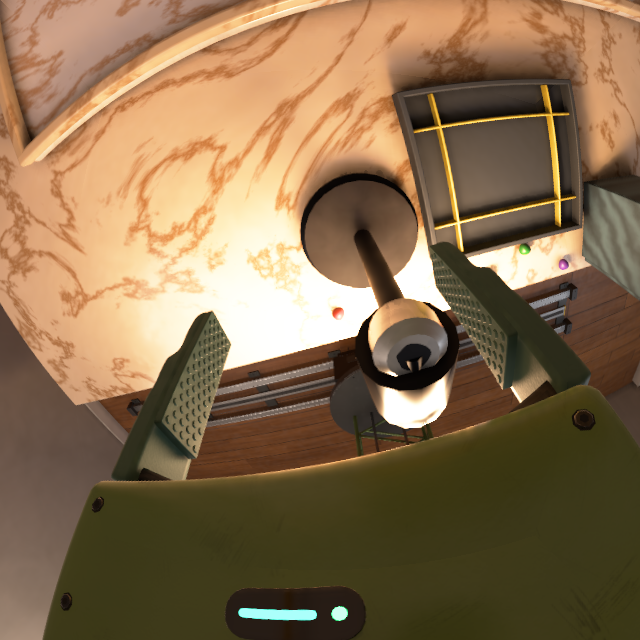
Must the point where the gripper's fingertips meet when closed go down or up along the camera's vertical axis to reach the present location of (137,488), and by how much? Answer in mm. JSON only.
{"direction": "down", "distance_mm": 45}

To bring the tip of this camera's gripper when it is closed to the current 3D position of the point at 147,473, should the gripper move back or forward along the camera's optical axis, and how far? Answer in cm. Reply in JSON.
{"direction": "back", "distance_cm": 7.1}

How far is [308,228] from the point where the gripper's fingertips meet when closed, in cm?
27.0

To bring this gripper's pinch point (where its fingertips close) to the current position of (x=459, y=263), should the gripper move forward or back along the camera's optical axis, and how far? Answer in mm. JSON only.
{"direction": "back", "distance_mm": 35}

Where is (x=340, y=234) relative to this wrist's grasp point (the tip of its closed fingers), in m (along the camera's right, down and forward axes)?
(0.025, -0.099, 0.252)

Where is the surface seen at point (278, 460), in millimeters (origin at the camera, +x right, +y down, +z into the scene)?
(-277, 939, 1978)

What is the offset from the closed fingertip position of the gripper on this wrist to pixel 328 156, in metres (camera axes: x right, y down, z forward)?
(0.009, -0.198, 0.223)

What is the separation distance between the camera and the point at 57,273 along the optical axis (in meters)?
0.436

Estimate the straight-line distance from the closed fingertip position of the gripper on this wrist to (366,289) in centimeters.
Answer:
33.7

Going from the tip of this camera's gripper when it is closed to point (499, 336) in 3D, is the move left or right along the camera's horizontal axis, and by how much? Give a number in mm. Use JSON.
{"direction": "right", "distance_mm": 48}

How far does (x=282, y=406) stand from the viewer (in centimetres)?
163.2

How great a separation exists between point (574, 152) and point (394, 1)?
333 millimetres

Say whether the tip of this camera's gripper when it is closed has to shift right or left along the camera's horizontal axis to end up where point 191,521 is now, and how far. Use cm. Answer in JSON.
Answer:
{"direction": "left", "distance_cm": 2.3}

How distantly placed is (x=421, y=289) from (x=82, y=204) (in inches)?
21.75

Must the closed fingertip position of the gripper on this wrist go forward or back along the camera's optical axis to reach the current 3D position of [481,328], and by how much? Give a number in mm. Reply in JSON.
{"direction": "back", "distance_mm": 54}

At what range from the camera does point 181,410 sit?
0.101 metres

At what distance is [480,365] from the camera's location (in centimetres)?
156.0

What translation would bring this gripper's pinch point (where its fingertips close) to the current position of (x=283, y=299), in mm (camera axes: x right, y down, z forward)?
(-57, -21, 335)

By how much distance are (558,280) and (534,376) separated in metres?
1.683

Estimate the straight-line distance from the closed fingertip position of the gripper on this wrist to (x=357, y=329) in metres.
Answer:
0.373
